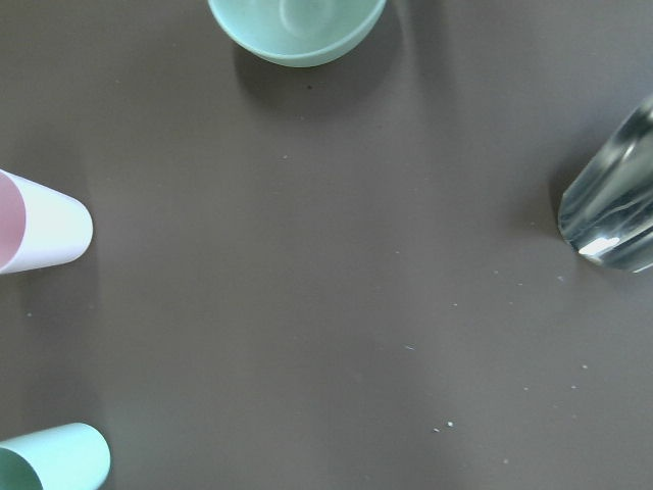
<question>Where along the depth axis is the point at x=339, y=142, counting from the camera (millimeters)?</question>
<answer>Roughly 369 mm from the viewpoint.</answer>
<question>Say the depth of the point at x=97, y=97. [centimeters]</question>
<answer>About 40.9 cm from the camera.</answer>
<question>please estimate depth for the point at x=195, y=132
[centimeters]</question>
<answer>Close to 39.1 cm.</answer>
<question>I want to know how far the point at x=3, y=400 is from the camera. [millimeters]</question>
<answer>I'd estimate 411 mm.</answer>
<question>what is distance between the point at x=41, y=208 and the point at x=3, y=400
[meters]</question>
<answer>It's about 0.195 m.</answer>
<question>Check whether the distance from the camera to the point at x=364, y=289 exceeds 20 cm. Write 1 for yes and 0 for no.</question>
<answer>1</answer>
